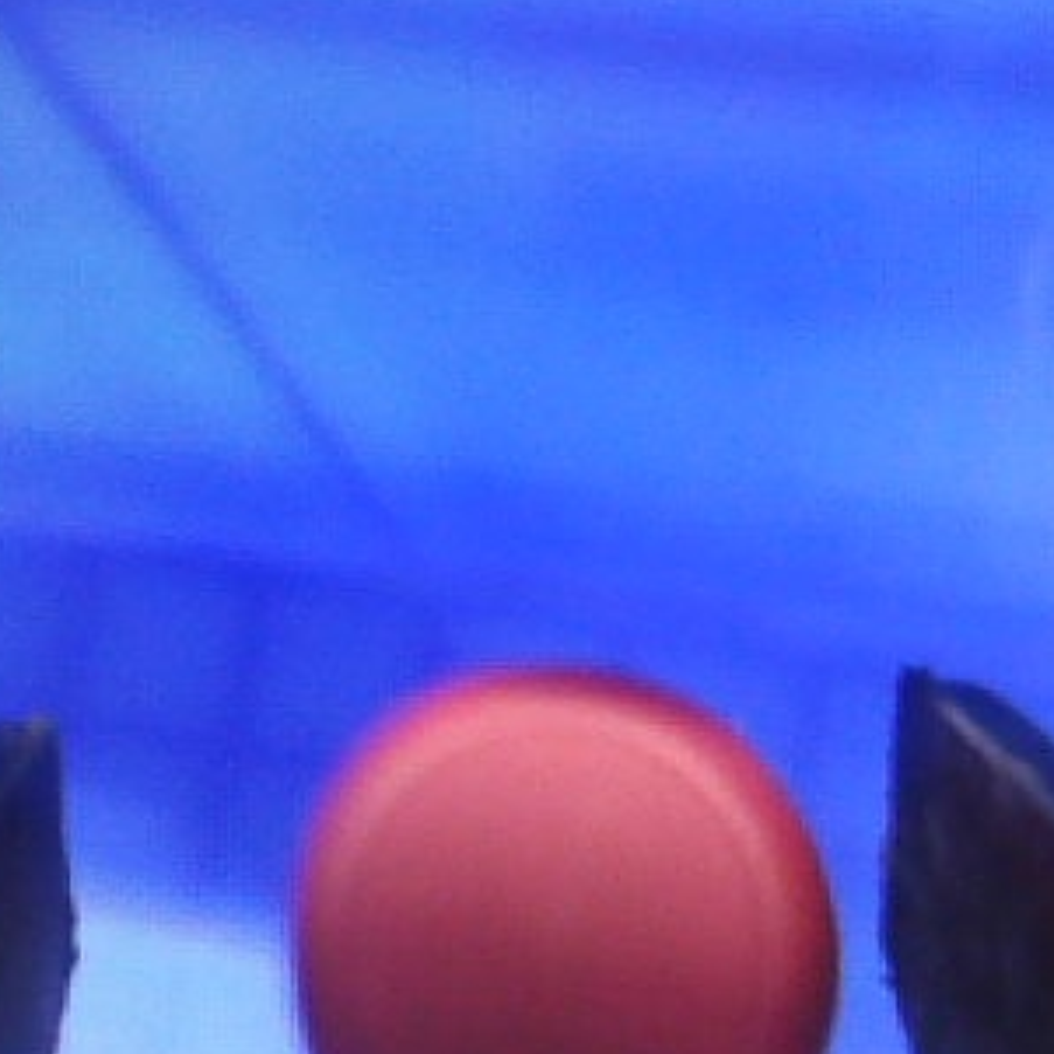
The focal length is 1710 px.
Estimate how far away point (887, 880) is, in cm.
11.8
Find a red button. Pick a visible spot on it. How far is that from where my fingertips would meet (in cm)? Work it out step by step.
Where the fingertips would meet: at (475, 828), depth ~ 11.7 cm
Red button: at (569, 947), depth ~ 11.2 cm
Forward = object depth - fingertip depth = 11.2 - 11.7 = -0.5 cm
Right of the fingertips ~ 0.6 cm
Down from the fingertips ~ 0.6 cm
Straight-line distance = sqrt(forward**2 + right**2 + down**2) = sqrt((-0.5)**2 + 0.6**2 + 0.6**2) = 1.0 cm
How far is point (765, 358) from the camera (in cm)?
10.5
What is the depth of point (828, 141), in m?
0.079
